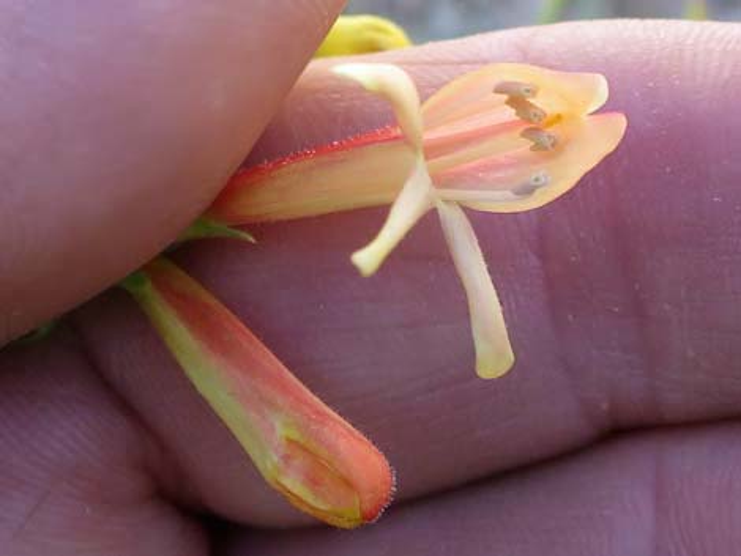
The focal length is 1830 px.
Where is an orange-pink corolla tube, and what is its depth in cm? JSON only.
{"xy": [443, 167], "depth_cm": 9.5}
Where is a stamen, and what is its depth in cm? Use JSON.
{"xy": [516, 88], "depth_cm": 9.3}
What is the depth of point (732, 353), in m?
0.114
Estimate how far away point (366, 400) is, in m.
0.114
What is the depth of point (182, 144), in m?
0.093
